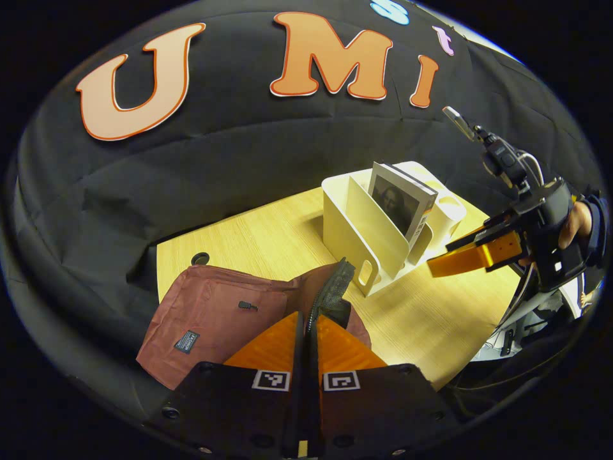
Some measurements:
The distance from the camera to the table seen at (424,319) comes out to 37 cm.
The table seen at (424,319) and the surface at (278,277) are 37 cm apart.
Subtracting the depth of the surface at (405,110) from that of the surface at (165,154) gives -22 cm.
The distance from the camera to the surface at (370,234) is 49 cm.
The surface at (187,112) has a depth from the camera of 29 cm.
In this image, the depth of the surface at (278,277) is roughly 48 cm.
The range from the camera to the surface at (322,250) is 54 cm.
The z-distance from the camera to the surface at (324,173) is 65 cm.
